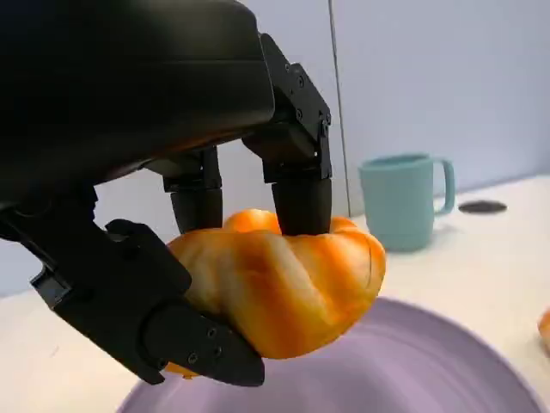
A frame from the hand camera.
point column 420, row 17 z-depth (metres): 0.447
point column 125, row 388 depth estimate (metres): 0.235
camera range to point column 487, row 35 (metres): 0.477
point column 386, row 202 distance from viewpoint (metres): 0.354
